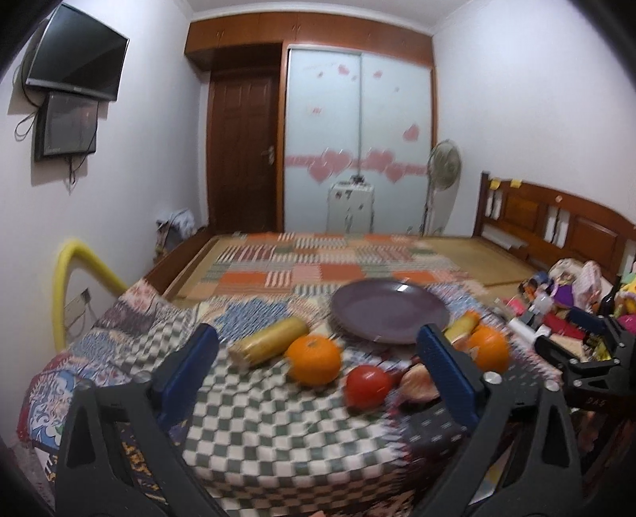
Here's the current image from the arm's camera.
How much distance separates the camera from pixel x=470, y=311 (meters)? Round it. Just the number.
0.3
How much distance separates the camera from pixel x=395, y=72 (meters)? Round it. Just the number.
1.8
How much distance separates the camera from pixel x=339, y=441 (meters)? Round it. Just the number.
0.2
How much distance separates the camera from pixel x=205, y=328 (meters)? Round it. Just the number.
0.1
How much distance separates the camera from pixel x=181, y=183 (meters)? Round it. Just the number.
2.1
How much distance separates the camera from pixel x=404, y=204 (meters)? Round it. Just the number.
2.3
